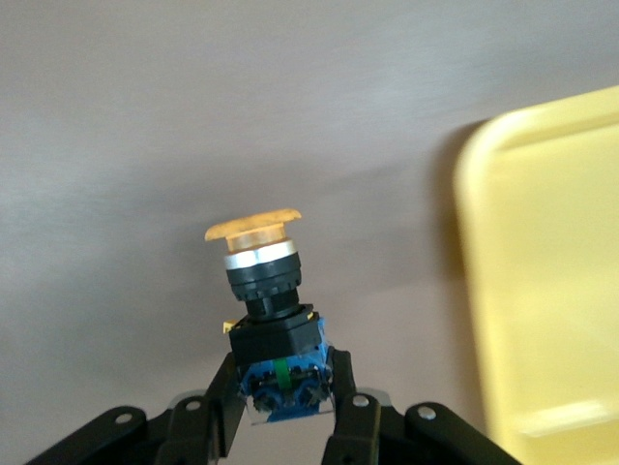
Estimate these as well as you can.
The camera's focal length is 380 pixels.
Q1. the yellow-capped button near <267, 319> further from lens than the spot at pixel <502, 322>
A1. nope

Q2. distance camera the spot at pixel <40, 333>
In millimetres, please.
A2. 254 millimetres

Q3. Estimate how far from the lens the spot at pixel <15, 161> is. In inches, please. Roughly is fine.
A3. 9 inches

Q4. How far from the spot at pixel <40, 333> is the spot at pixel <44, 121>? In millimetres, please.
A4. 142 millimetres

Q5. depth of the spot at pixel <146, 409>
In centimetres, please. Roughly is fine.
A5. 27 centimetres

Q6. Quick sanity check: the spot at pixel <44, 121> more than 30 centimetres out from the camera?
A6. nope

